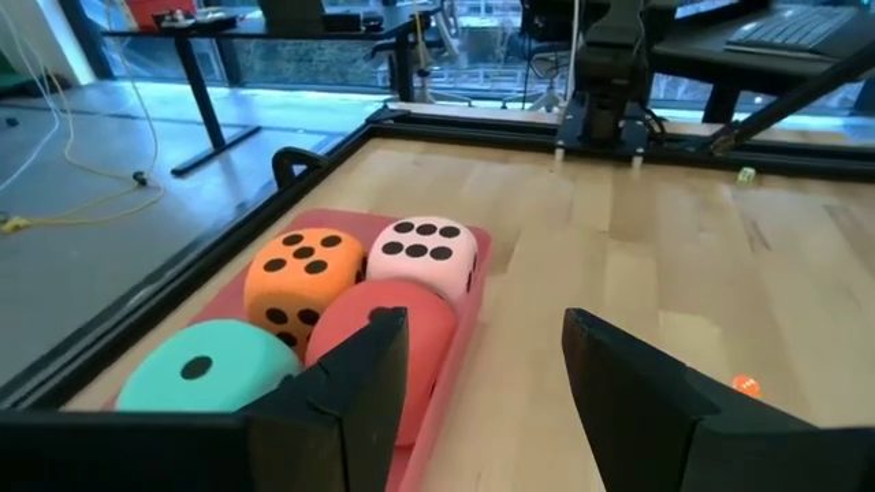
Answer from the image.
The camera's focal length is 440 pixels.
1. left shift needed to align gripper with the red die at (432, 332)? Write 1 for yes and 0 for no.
1
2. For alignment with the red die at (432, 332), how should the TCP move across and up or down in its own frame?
left 0.6 in, down 3.1 in
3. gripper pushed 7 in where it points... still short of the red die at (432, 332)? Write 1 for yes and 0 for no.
0
